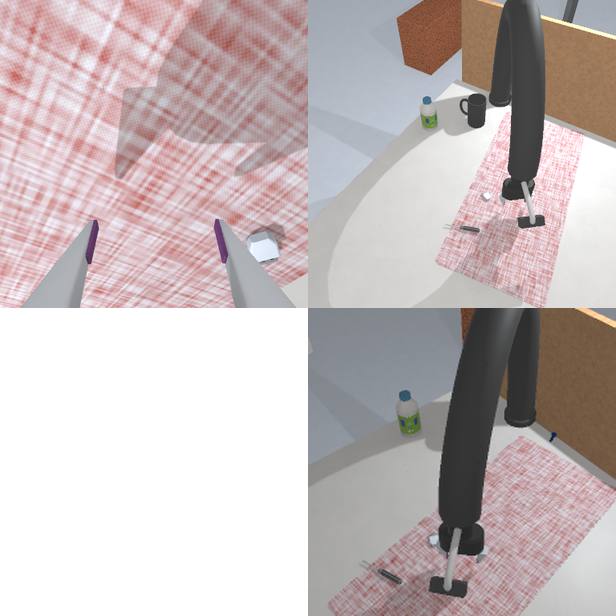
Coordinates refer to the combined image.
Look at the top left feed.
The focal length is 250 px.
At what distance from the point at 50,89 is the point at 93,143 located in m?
0.033

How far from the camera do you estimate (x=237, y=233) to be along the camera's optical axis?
172mm

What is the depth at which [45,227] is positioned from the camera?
16.6 cm

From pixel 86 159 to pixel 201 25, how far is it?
0.286 feet

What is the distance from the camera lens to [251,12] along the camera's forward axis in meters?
0.097

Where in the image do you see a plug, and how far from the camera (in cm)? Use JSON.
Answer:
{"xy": [263, 247], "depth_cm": 16.5}

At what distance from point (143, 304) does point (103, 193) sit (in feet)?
0.455

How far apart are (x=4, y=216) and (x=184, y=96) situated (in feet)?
0.452

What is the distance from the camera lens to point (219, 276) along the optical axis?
201 mm

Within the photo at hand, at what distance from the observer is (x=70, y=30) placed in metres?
0.100

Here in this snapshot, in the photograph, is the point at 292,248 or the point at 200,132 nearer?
the point at 200,132

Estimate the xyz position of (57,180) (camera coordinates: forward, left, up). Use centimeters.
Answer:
(14.3, 5.7, -1.6)

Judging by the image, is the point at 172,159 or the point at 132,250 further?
the point at 132,250

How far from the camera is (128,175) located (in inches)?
5.59

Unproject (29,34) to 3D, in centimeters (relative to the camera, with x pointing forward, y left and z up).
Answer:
(10.1, 5.1, 4.9)

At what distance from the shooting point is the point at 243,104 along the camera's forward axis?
0.119 m

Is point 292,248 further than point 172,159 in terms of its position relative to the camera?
Yes

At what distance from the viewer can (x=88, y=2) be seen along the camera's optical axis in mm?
95
